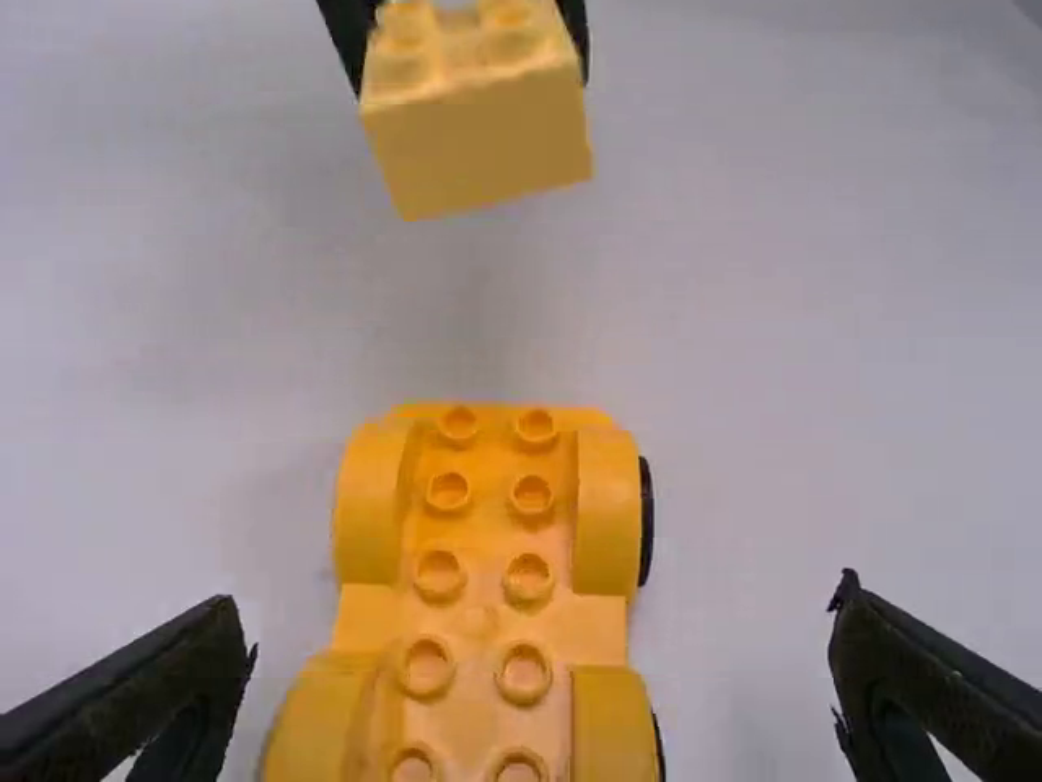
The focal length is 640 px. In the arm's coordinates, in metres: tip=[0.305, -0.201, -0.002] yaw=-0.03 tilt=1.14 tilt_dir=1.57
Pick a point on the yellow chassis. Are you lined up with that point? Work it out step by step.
Yellow chassis: at (479, 610)
Spot straight below the gripper: (543, 658)
Error right in the picture ≈ -0.011 m
Error up in the picture ≈ 0.008 m
Picture right, in the arm's axes = (cos(yaw), sin(yaw)) = (cos(-0.03), sin(-0.03)) = (1.000, -0.030)
Picture up, in the arm's axes = (-sin(yaw), cos(yaw)) = (0.030, 1.000)
Move = error right · picture right + error up · picture up = -0.011 · (1.000, -0.030) + 0.008 · (0.030, 1.000) = (-0.011, 0.008) m
New position = tip + move = (0.305, -0.201) + (-0.011, 0.008) = (0.294, -0.193) m
Distance to move = √((-0.011)² + 0.008²) = 0.014 m
Lined up (within 0.02 m)? 0.014 < 0.02, so yes
